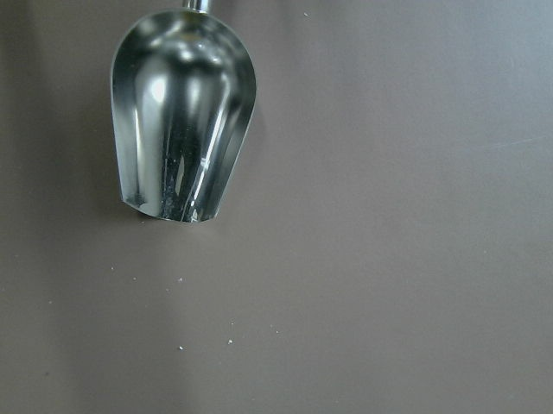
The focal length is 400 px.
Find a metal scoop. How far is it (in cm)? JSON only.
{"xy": [183, 77], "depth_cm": 27.7}
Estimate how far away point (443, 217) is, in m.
0.33
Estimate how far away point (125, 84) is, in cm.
26.8
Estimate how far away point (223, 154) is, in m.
0.29
